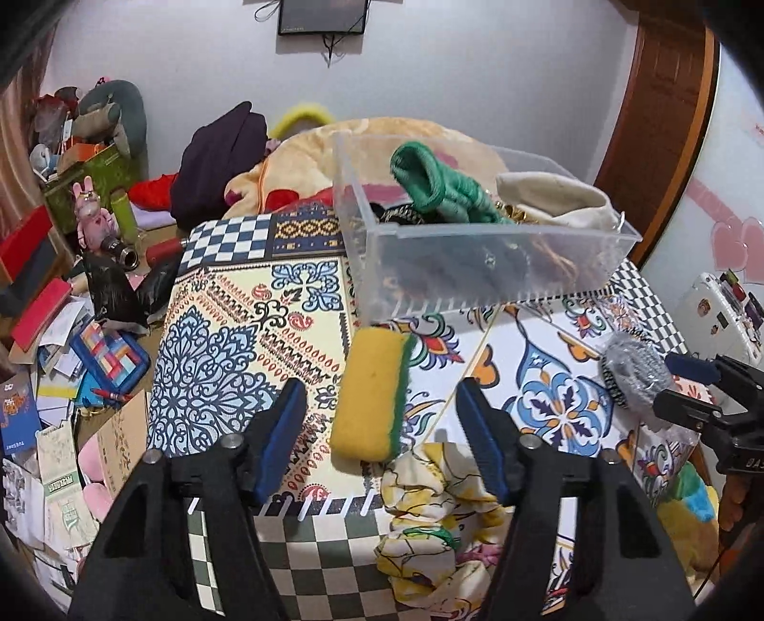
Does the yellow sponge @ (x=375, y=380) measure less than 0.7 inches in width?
no
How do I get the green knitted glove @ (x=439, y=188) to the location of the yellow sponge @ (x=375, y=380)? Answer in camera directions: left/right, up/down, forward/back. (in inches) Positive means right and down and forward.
-1.3, 3.8, -1.0
